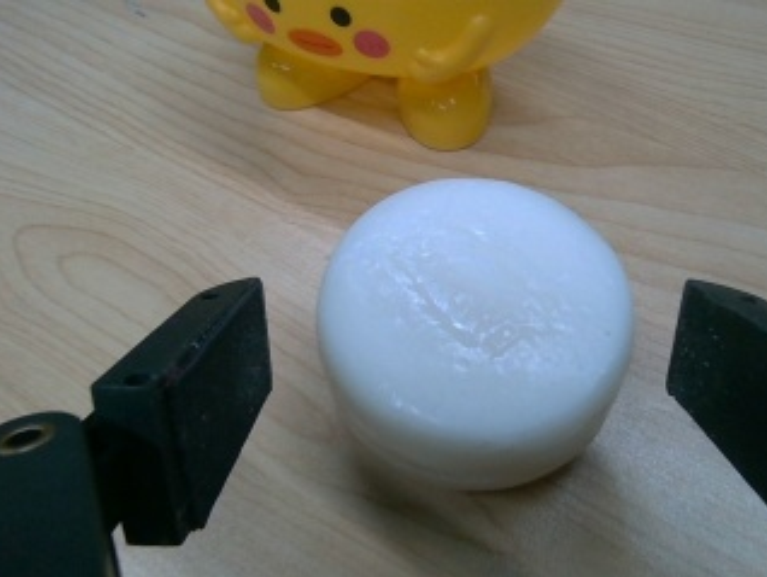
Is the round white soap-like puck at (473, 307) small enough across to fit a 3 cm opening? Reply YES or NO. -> NO.
